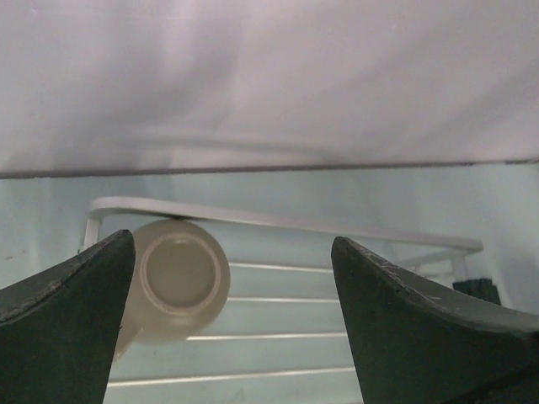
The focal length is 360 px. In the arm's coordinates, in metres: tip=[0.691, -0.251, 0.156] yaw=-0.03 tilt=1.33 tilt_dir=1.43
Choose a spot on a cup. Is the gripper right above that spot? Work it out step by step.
Cup: at (179, 286)
Going straight down, the gripper lands at: (202, 266)
Offset right in the image ≈ -0.011 m
Offset up in the image ≈ -0.010 m
Image right, in the arm's axes = (cos(yaw), sin(yaw)) = (cos(-0.03), sin(-0.03)) = (1.000, -0.030)
Image up, in the arm's axes = (-sin(yaw), cos(yaw)) = (0.030, 1.000)
Move = offset right × image right + offset up × image up = -0.011 × (1.000, -0.030) + (-0.010) × (0.030, 1.000) = (-0.011, -0.010) m
New position = tip + move = (0.691, -0.251) + (-0.011, -0.010) = (0.680, -0.261) m
Length of the move = √((-0.011)² + (-0.010)²) = 0.015 m
Lined up (within 0.02 m)? 0.015 < 0.02, so yes
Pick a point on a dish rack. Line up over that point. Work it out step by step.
Dish rack: at (150, 372)
Going straight down, the gripper lands at: (202, 266)
Offset right in the image ≈ 0.000 m
Offset up in the image ≈ -0.049 m
Image right, in the arm's axes = (cos(yaw), sin(yaw)) = (cos(-0.03), sin(-0.03)) = (1.000, -0.030)
Image up, in the arm's axes = (-sin(yaw), cos(yaw)) = (0.030, 1.000)
Move = offset right × image right + offset up × image up = 0.000 × (1.000, -0.030) + (-0.049) × (0.030, 1.000) = (-0.001, -0.049) m
New position = tip + move = (0.691, -0.251) + (-0.001, -0.049) = (0.690, -0.300) m
Length of the move = √((-0.001)² + (-0.049)²) = 0.049 m
Lined up before moving (within 0.02 m)? 0.049 ≥ 0.02, so no
